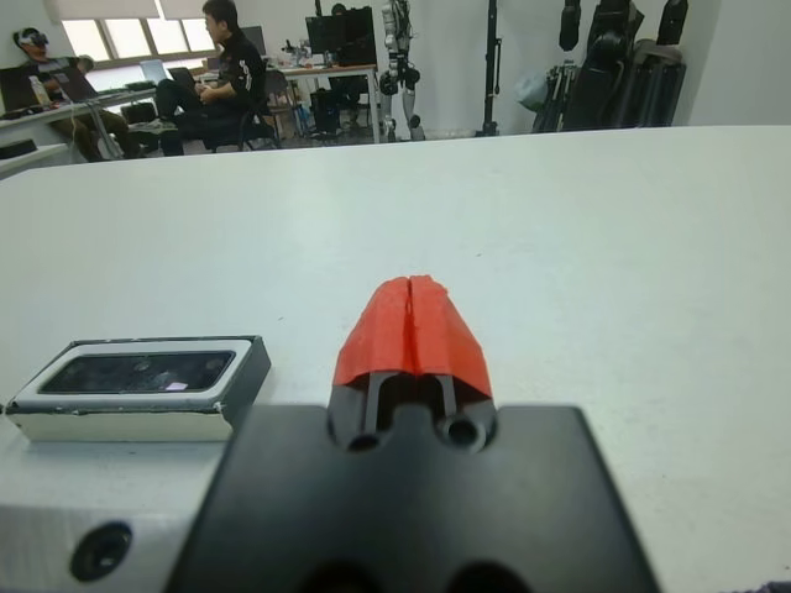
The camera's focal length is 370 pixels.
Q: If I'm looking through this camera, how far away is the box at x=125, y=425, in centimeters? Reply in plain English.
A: The distance from the camera to the box at x=125, y=425 is 15.5cm.
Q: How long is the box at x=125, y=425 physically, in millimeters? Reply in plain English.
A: The length of the box at x=125, y=425 is about 105mm.
